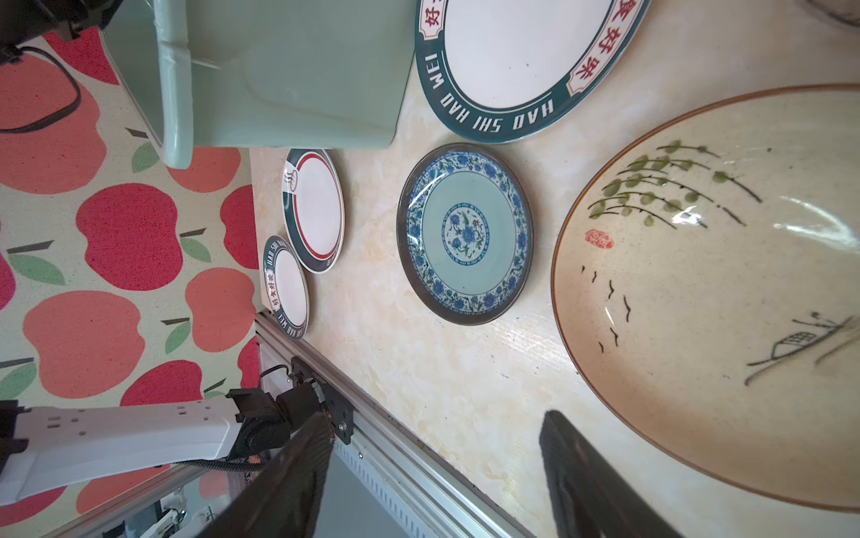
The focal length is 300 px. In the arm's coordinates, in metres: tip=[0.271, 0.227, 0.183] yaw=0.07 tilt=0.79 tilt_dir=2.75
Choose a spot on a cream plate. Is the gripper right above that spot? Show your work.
Cream plate: at (706, 262)
Going straight down, the gripper lands at: (573, 313)
Gap right in the picture ~ 0.062 m
Gap up in the picture ~ 0.037 m
Picture right, in the arm's axes = (cos(yaw), sin(yaw)) = (cos(0.07), sin(0.07)) = (0.998, 0.070)
Picture up, in the arm's axes = (-sin(yaw), cos(yaw)) = (-0.070, 0.998)
Move = gap right * picture right + gap up * picture up = 0.062 * (0.998, 0.070) + 0.037 * (-0.070, 0.998) = (0.059, 0.041) m
New position = tip + move = (0.271, 0.227) + (0.059, 0.041) = (0.330, 0.268) m
Distance to move = sqrt(0.059**2 + 0.041**2) = 0.072 m
Lined up (within 0.02 m)? 0.072 >= 0.02, so no
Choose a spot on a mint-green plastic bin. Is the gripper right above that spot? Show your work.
Mint-green plastic bin: at (237, 73)
Going straight down, the gripper lands at: (573, 313)
Gap right in the picture ~ -0.171 m
Gap up in the picture ~ 0.143 m
Picture right, in the arm's axes = (cos(yaw), sin(yaw)) = (cos(0.07), sin(0.07)) = (0.998, 0.070)
Picture up, in the arm's axes = (-sin(yaw), cos(yaw)) = (-0.070, 0.998)
Move = gap right * picture right + gap up * picture up = -0.171 * (0.998, 0.070) + 0.143 * (-0.070, 0.998) = (-0.181, 0.131) m
New position = tip + move = (0.271, 0.227) + (-0.181, 0.131) = (0.090, 0.358) m
Distance to move = sqrt((-0.181)**2 + 0.131**2) = 0.223 m
Lined up (within 0.02 m)? 0.223 >= 0.02, so no
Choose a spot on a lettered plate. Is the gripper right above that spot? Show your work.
Lettered plate: at (512, 60)
Going straight down, the gripper lands at: (573, 313)
Gap right in the picture ~ -0.062 m
Gap up in the picture ~ 0.170 m
Picture right, in the arm's axes = (cos(yaw), sin(yaw)) = (cos(0.07), sin(0.07)) = (0.998, 0.070)
Picture up, in the arm's axes = (-sin(yaw), cos(yaw)) = (-0.070, 0.998)
Move = gap right * picture right + gap up * picture up = -0.062 * (0.998, 0.070) + 0.170 * (-0.070, 0.998) = (-0.074, 0.165) m
New position = tip + move = (0.271, 0.227) + (-0.074, 0.165) = (0.197, 0.392) m
Distance to move = sqrt((-0.074)**2 + 0.165**2) = 0.181 m
Lined up (within 0.02 m)? 0.181 >= 0.02, so no
